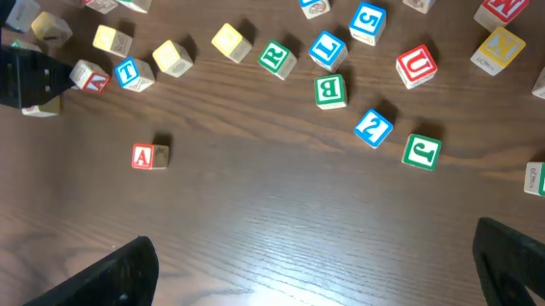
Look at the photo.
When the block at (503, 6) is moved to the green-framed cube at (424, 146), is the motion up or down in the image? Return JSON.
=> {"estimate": "down"}
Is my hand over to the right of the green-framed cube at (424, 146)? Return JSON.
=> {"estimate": false}
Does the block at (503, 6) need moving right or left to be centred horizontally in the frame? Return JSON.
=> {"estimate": "left"}
